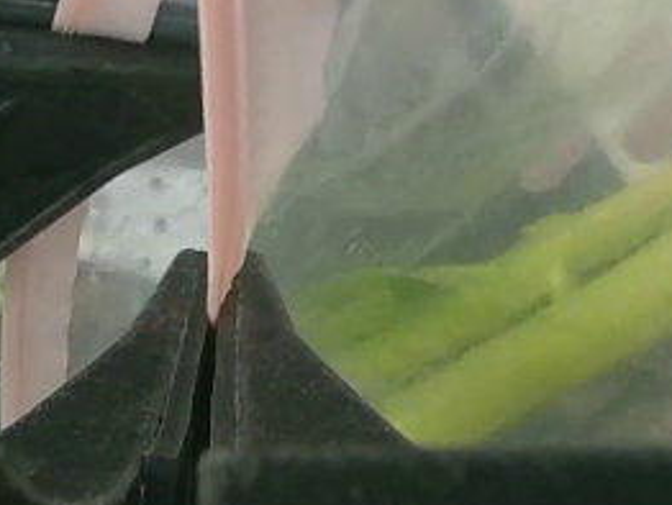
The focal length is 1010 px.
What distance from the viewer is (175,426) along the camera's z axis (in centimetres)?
8.6

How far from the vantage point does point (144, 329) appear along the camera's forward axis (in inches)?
4.28

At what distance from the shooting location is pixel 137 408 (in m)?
0.088

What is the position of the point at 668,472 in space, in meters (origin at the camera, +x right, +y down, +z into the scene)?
(0.011, 0.007, 0.035)

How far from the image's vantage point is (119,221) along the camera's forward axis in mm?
433

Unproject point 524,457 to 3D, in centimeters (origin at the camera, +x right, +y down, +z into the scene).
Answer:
(0.6, 0.7, 3.5)

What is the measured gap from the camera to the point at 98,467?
0.074 metres

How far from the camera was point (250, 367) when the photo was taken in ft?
0.320

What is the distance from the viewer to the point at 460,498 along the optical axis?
3.4 cm

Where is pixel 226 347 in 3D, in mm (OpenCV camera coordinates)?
(-11, 10, 105)

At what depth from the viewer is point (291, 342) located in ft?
0.347

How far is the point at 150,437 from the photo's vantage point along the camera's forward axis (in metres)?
0.082
